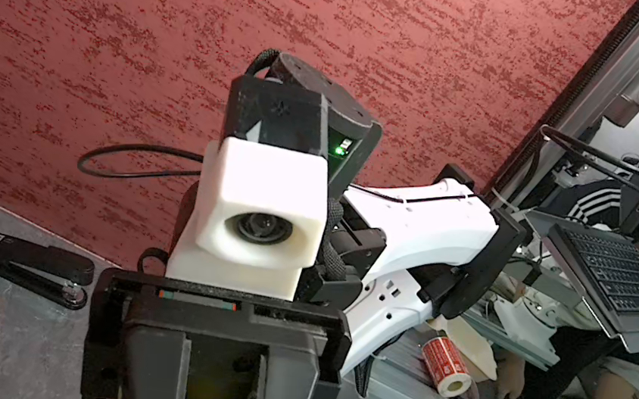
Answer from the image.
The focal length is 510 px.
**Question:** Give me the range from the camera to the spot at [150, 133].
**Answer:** About 28.1 in.

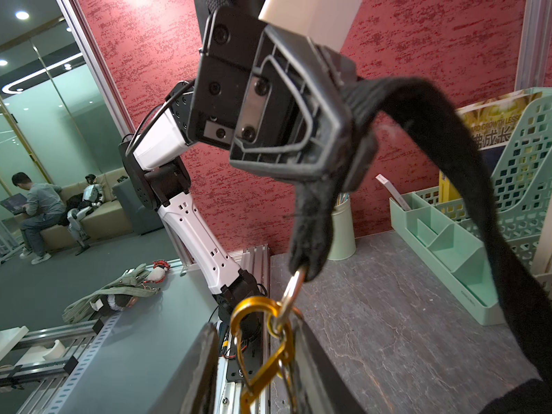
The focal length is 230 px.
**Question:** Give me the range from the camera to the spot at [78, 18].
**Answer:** About 20.3 in.

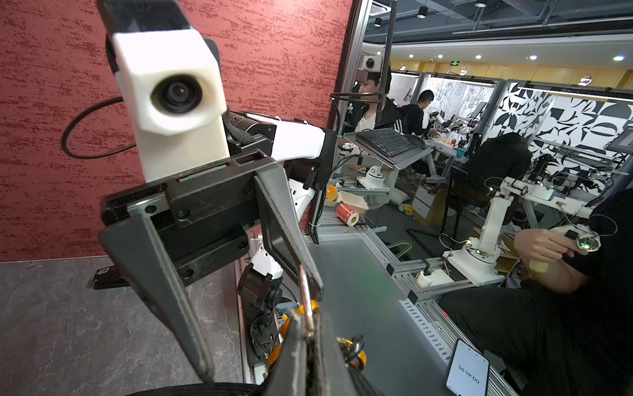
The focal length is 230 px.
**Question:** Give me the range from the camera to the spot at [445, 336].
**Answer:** About 25.3 in.

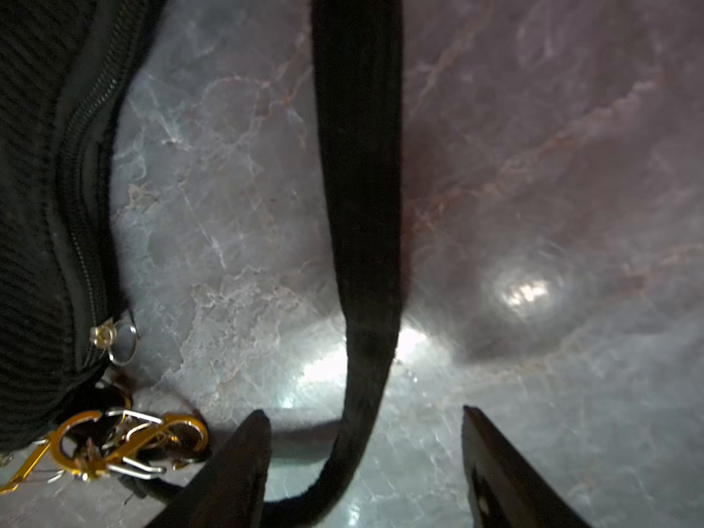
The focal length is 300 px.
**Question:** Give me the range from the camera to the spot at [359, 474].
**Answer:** About 5.5 in.

